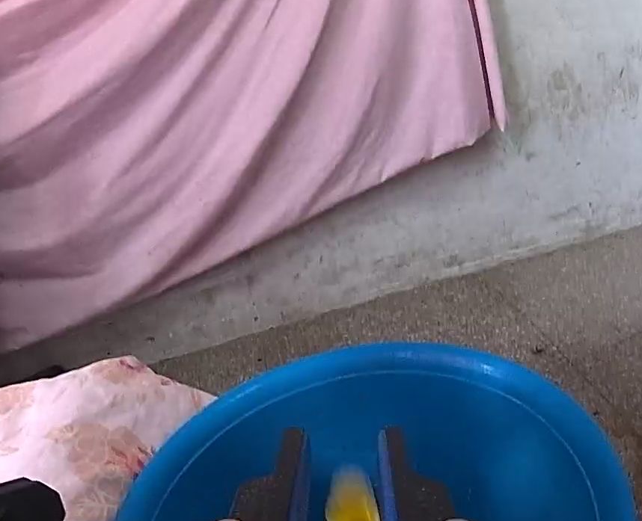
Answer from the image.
please estimate depth for the surface at 462,469
(Unit: inches) Reply in plain English.
Maybe 11.4 inches.
camera to the surface at 442,196 distance pls
(Unit: inches) Reply in plain English.
The camera is 45.8 inches from the surface at 442,196.
Range to the surface at 366,88? (Unit: inches) Reply in plain English.
It's 37.3 inches away.
